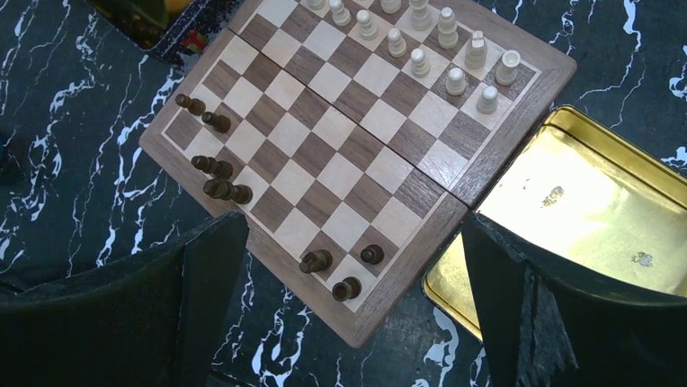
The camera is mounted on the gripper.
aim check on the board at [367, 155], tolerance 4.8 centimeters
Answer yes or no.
No
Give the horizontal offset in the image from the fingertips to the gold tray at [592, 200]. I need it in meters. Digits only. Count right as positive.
0.182
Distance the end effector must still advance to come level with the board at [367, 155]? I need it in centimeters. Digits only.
13.9
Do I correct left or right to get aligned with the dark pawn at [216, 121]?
left
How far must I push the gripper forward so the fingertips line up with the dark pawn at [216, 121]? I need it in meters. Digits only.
0.178
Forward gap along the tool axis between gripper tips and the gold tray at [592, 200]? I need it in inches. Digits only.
3.8
